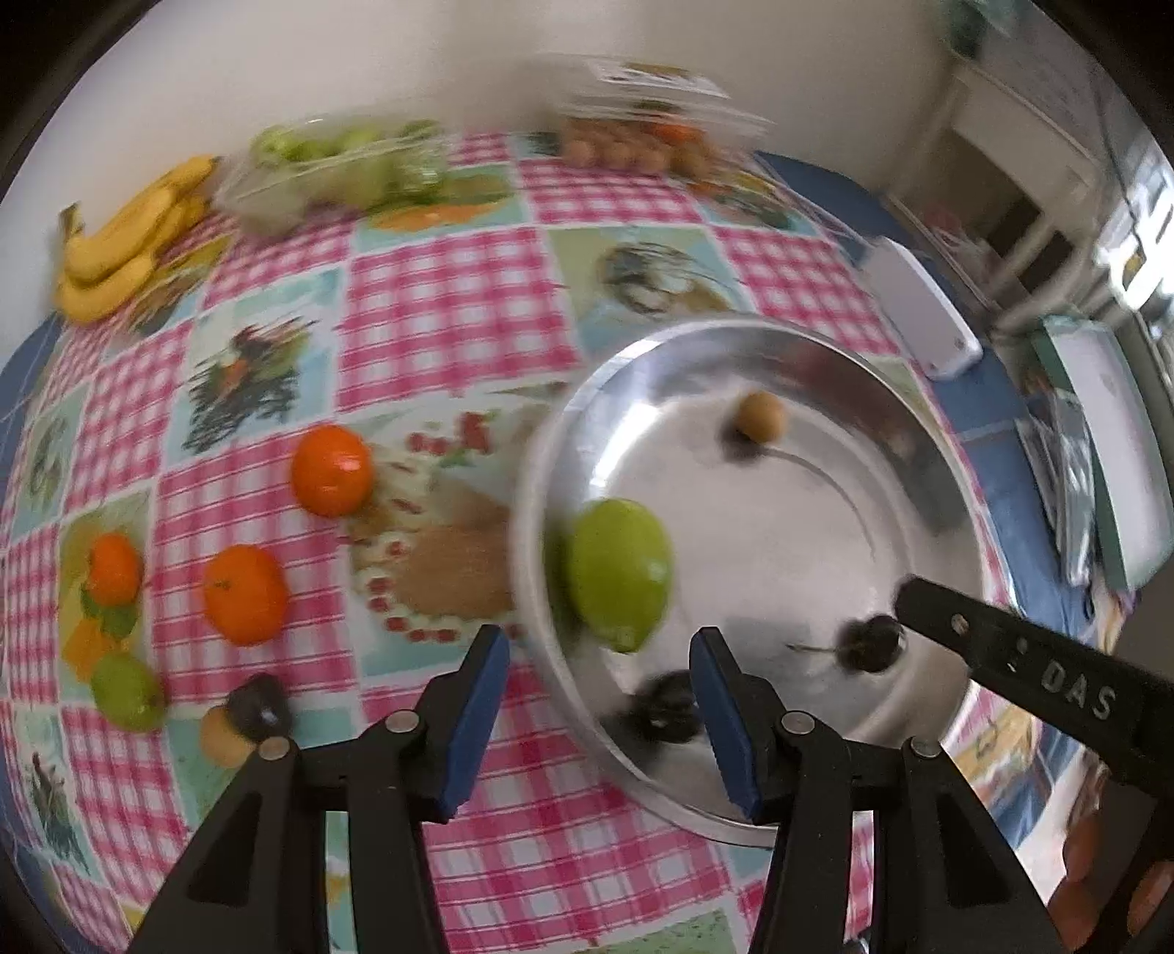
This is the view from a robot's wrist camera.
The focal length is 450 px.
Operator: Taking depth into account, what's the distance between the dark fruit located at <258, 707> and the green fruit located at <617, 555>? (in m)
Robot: about 0.143 m
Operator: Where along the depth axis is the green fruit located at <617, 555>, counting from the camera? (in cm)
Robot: about 14.5 cm
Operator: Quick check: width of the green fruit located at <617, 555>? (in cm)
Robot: about 3.5 cm
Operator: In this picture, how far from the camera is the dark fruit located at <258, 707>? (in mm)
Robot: about 118 mm
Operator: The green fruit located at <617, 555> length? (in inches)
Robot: about 2.0 in
